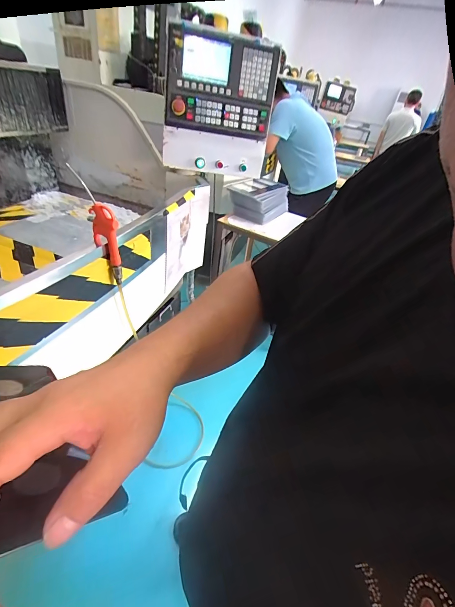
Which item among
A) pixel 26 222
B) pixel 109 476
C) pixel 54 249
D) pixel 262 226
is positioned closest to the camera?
pixel 109 476

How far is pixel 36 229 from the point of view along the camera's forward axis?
40.13 inches

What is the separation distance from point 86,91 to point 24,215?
0.66 meters

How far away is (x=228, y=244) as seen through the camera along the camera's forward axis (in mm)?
2260

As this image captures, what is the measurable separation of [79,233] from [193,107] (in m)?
0.60

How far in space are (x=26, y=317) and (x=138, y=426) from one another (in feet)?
1.55

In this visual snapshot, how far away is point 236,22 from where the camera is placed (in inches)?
40.34

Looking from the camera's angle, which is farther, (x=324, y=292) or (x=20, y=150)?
(x=20, y=150)

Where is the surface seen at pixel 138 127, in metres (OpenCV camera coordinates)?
(-0.420, -0.834, 1.459)

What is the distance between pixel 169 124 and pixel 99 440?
119.6 cm

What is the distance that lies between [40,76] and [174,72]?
2.549ft

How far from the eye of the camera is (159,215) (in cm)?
88.4

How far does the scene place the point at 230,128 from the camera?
1160 mm

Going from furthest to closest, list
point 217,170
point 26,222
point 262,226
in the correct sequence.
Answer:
point 262,226
point 217,170
point 26,222

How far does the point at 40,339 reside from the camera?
59.9 centimetres

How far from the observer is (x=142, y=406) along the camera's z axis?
205 millimetres

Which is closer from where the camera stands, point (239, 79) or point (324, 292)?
point (324, 292)

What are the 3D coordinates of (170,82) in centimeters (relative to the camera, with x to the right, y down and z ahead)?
(-19.2, -74.0, 103.1)

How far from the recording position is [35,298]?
0.56m

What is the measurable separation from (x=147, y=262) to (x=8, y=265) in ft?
1.22

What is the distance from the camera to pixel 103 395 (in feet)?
0.63

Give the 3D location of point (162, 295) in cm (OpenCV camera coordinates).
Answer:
(-23.3, -2.9, 111.3)

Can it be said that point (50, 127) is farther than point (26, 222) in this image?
Yes
